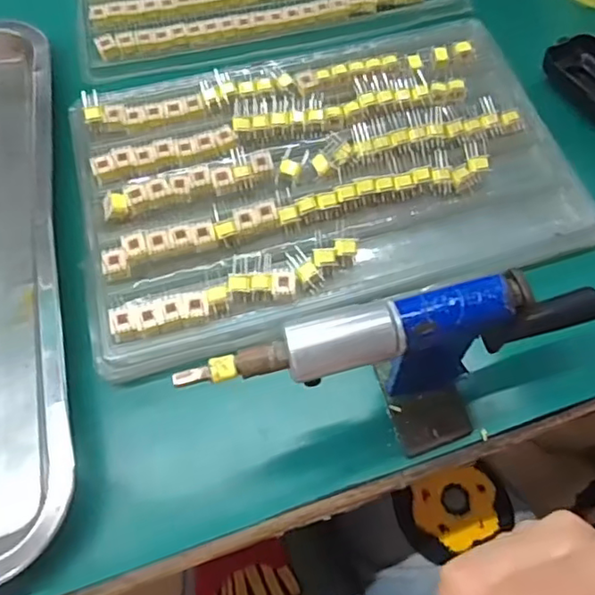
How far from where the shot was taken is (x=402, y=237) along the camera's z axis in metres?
0.370

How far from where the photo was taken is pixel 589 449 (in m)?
0.966

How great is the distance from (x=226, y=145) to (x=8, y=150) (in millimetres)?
158

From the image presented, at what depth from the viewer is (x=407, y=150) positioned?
38.3 centimetres

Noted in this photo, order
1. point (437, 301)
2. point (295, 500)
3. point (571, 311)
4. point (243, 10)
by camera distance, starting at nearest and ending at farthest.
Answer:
point (437, 301), point (571, 311), point (295, 500), point (243, 10)

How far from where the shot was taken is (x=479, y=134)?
1.279 feet

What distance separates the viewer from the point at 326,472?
13.21 inches

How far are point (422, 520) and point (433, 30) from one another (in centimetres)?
39.0

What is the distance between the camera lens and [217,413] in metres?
0.343

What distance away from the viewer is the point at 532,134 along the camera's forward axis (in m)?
0.393

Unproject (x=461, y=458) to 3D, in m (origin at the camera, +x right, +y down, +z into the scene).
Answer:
(0.094, 0.089, 0.335)

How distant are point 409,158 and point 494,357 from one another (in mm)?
150

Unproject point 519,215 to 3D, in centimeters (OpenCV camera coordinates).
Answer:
(15.1, -5.6, 37.5)

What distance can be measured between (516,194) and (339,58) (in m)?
0.171

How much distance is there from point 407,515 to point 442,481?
0.127 ft

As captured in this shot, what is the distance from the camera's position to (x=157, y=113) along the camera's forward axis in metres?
0.401

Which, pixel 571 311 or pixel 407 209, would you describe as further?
pixel 407 209

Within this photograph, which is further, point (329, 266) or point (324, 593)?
point (324, 593)

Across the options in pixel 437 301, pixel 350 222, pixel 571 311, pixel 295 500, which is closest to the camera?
pixel 437 301

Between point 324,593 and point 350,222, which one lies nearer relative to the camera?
point 350,222

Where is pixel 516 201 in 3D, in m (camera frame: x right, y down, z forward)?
(0.150, -0.066, 0.379)

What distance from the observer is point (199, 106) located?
0.403 metres

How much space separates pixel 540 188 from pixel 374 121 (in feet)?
0.411
